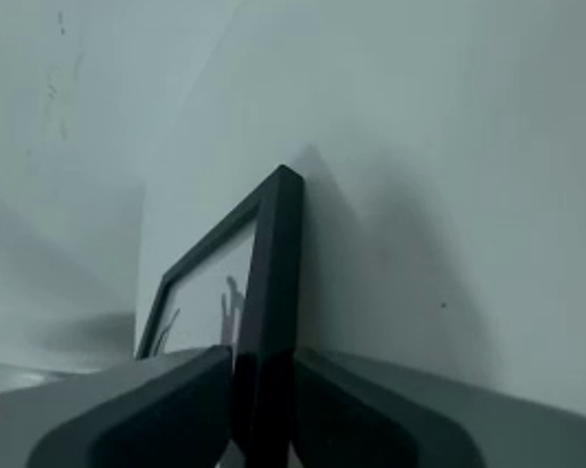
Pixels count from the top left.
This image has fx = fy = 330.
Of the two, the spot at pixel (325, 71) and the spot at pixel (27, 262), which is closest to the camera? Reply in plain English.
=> The spot at pixel (325, 71), it seems.
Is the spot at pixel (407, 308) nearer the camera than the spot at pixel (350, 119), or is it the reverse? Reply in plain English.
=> the spot at pixel (407, 308)
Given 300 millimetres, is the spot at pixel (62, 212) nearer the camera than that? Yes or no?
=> no
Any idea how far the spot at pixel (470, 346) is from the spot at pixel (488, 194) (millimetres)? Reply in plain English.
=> 46 millimetres or so.
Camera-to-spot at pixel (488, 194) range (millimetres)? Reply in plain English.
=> Roughly 97 millimetres from the viewpoint.
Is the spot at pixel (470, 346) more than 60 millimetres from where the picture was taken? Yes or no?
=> yes
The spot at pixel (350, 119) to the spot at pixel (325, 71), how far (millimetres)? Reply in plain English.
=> Best guess: 45 millimetres.
